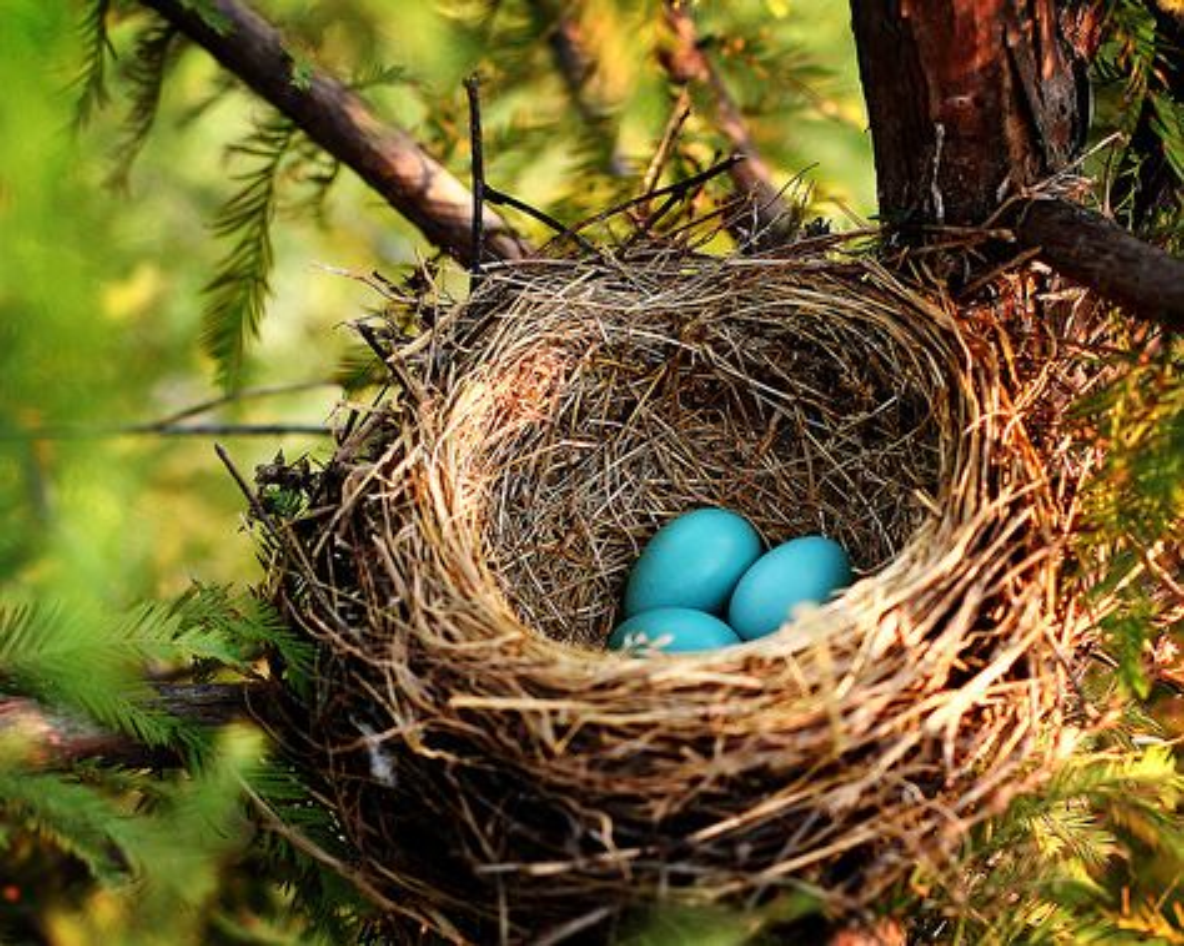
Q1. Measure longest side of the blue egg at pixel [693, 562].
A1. 1.1 inches.

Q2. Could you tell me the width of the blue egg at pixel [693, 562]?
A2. 0.8 inches.

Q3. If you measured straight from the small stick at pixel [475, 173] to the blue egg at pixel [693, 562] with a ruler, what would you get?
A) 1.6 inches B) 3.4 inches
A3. B

